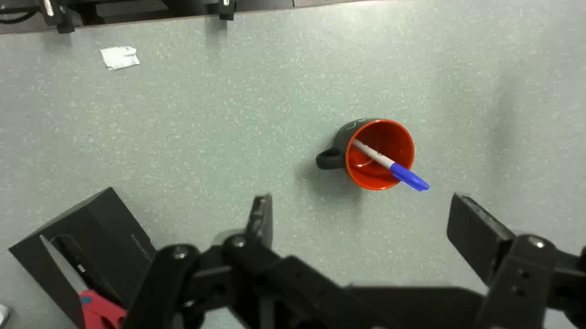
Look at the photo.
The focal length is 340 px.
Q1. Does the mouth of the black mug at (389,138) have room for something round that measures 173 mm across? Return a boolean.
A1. False

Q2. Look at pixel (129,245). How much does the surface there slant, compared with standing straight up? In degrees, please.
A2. 1

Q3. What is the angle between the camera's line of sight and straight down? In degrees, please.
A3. 17

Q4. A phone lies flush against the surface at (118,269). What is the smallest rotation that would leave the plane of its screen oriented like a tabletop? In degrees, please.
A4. 3

